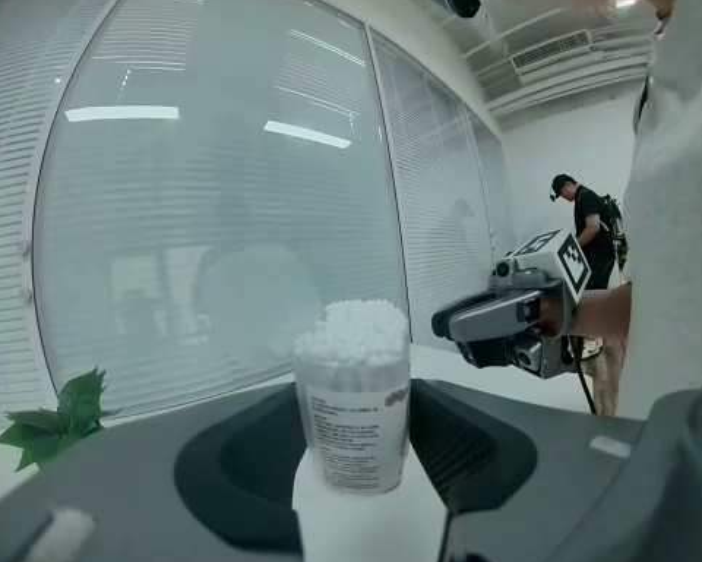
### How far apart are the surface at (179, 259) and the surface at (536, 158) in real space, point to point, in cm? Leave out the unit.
328.7

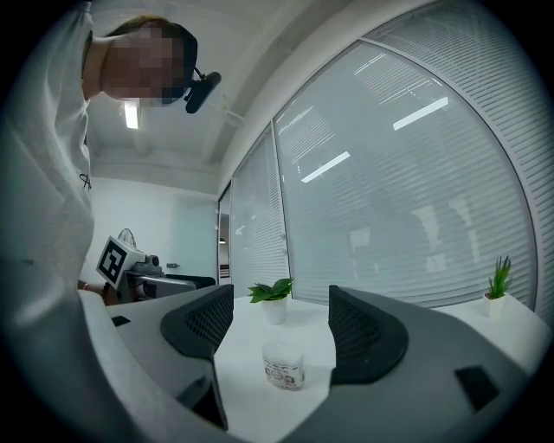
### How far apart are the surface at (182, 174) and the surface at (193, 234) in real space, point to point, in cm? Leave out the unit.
130.5

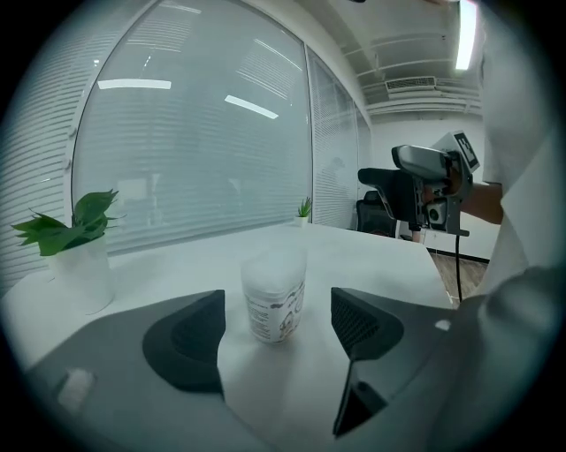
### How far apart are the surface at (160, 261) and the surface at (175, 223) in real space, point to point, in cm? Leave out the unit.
16.1

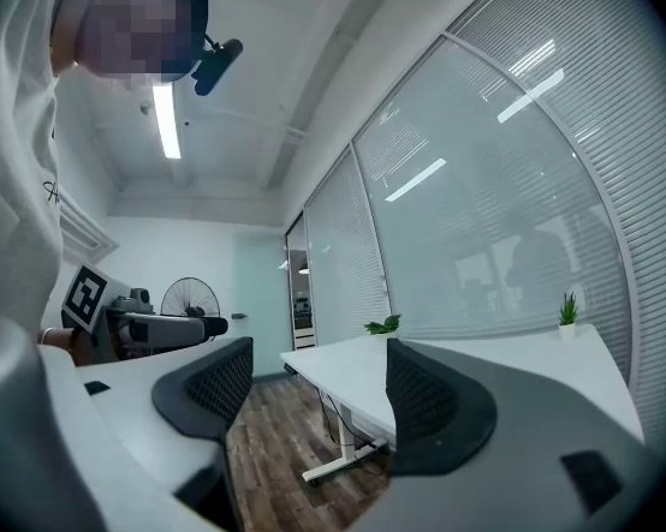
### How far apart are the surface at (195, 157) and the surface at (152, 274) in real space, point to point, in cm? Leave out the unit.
187.6

